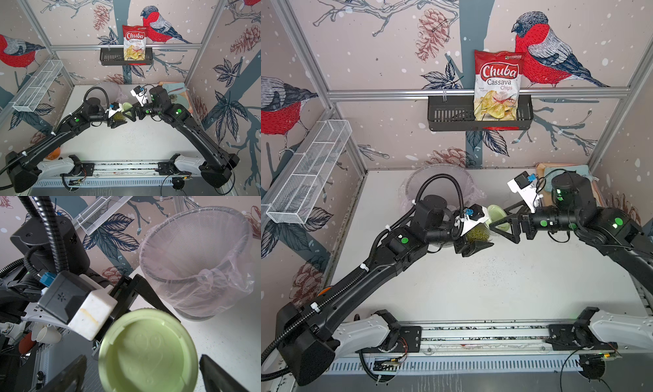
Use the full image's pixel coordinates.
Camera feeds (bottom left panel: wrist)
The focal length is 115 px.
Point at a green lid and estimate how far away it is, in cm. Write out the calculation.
Pixel: (147, 353)
Edge pixels: (99, 353), (196, 353)
Size in pixels = 196 - 99 = 97 px
Physical size ≈ 7.6 cm
Depth = focal length × physical size / size in pixels = 115 × 7.6 / 97 = 9.0 cm
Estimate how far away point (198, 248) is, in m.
0.390
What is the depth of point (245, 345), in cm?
33.8
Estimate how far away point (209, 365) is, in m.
0.081
